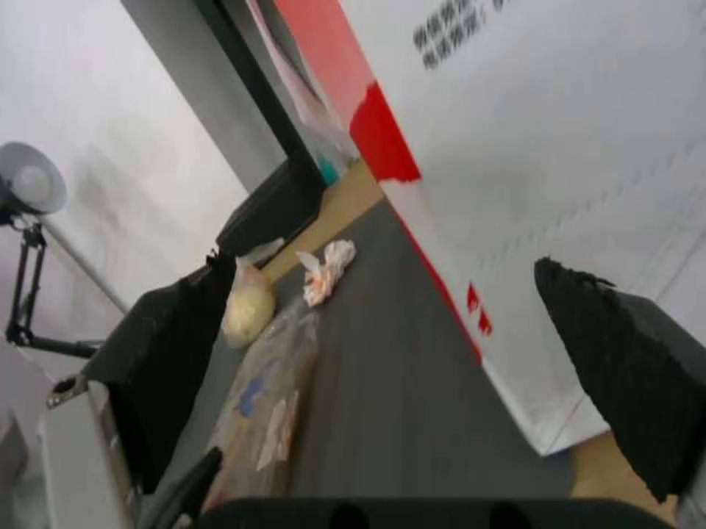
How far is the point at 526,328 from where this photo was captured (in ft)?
0.52

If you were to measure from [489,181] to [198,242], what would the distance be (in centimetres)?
94.4

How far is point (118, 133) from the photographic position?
2.805ft

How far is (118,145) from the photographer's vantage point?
868 mm

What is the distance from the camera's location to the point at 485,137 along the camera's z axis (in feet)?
0.42

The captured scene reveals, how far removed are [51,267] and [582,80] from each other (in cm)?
129.4

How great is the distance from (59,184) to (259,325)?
2.090 feet

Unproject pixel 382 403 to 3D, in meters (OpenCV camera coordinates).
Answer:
(0.023, 0.088, 0.300)

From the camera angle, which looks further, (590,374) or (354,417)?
(354,417)

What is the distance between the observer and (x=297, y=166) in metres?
0.74

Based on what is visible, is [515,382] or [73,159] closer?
[515,382]

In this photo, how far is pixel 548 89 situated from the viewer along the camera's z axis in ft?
0.39

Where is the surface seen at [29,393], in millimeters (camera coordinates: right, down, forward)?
(-1053, 316, 1147)

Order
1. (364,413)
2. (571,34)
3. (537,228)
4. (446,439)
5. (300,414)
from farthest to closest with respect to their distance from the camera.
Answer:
(300,414) > (364,413) > (446,439) > (537,228) > (571,34)

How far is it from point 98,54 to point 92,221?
0.36 m

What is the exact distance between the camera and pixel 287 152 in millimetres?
943

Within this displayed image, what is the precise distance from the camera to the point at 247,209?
71.6cm

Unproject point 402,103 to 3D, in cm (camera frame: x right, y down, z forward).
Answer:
(1.7, -4.4, 13.0)

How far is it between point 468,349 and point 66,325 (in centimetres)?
128.7

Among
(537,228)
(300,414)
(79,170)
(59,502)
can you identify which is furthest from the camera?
(79,170)

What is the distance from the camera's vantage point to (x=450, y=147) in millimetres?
132

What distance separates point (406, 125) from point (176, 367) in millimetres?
97
